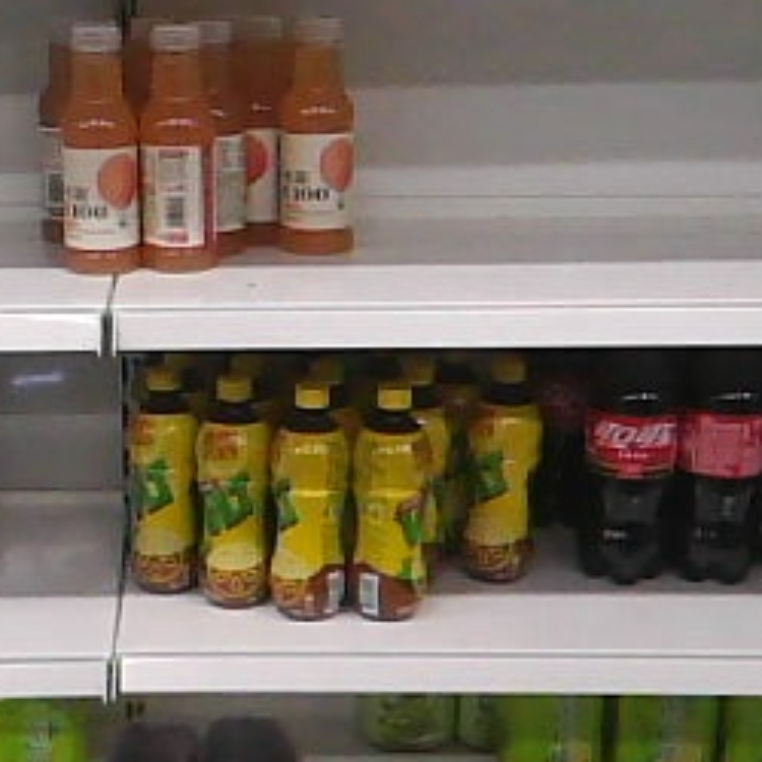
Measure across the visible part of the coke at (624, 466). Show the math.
Physical size: about 7.3 cm
Edge pixels: (586, 464), (671, 469)
Size in the image = sqrt((671 - 586)^2 + (469 - 464)^2) = 85 px
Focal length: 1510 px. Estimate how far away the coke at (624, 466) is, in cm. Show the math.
Depth = focal length * physical size / size in the image = 1510 * 7.3 / 85 = 129.7 cm
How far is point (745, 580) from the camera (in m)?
1.365
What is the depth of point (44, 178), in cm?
135.5
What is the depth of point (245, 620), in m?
1.304
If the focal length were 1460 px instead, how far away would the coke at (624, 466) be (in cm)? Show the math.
Depth = focal length * physical size / size in the image = 1460 * 7.3 / 85 = 125.4 cm
